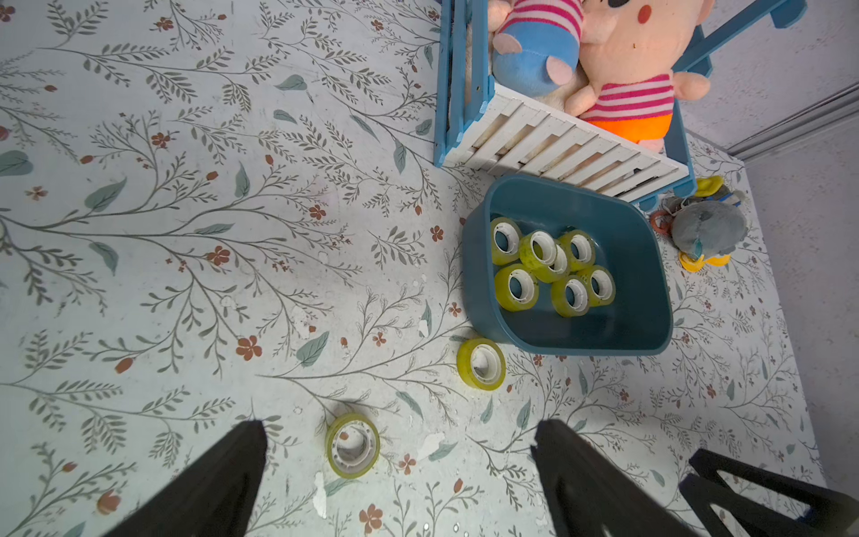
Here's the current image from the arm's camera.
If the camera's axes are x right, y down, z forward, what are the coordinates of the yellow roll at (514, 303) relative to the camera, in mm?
(117, 38, 332)
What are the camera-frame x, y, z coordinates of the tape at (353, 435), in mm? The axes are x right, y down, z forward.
(-47, 134, 255)
